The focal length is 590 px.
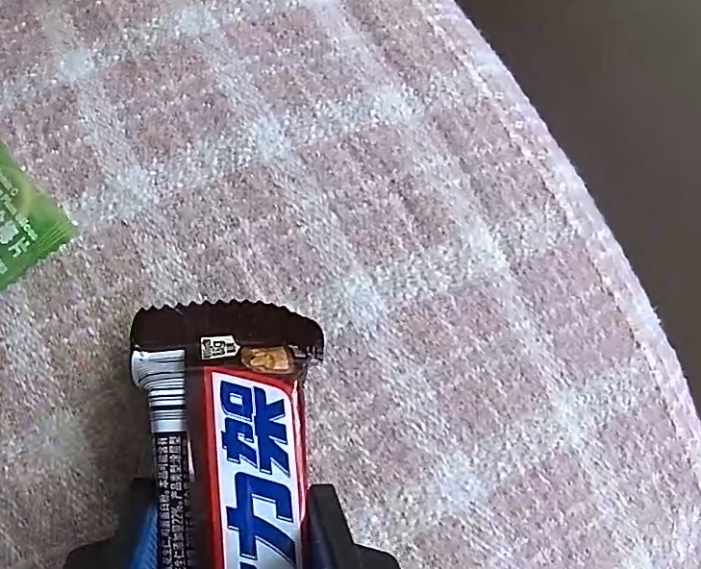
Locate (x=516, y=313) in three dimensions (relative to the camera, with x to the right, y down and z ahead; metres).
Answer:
(0.044, 0.007, 0.152)

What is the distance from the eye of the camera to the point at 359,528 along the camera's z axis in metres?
0.12

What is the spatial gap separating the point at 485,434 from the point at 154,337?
81 mm

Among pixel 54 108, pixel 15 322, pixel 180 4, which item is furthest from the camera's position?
pixel 180 4

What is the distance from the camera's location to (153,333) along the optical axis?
0.391ft

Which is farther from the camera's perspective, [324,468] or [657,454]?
[657,454]

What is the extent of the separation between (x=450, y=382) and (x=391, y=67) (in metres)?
0.09

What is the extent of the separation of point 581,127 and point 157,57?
0.53 m

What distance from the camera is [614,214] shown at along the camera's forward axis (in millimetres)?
590

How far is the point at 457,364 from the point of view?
0.470 ft

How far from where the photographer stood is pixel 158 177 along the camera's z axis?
142 mm

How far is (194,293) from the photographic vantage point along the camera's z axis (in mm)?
134

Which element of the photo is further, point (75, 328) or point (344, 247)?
point (344, 247)

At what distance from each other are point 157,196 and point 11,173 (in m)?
0.04

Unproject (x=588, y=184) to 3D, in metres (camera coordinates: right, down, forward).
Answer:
(0.261, -0.112, 0.602)

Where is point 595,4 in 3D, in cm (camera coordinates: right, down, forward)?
(24.9, -27.2, 49.6)

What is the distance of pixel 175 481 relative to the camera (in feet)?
0.33

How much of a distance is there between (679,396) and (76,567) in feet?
0.55

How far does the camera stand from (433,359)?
14.2 cm

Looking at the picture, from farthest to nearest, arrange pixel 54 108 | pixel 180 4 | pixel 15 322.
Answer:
1. pixel 180 4
2. pixel 54 108
3. pixel 15 322

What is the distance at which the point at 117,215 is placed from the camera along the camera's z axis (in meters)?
0.14

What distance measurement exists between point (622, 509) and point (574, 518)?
0.056 feet

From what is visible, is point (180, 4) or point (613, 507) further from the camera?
point (180, 4)
